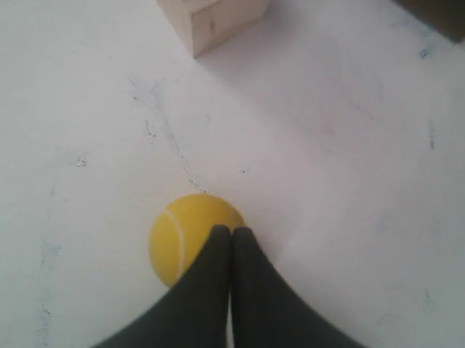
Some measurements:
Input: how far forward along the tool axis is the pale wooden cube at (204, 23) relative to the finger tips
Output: 130 millimeters.
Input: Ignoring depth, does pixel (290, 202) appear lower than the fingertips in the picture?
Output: No.
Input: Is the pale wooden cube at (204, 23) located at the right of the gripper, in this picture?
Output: No.
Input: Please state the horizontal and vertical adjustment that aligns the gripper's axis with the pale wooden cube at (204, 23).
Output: 14 millimeters left, 73 millimeters up.
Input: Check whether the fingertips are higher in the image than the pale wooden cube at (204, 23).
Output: No.
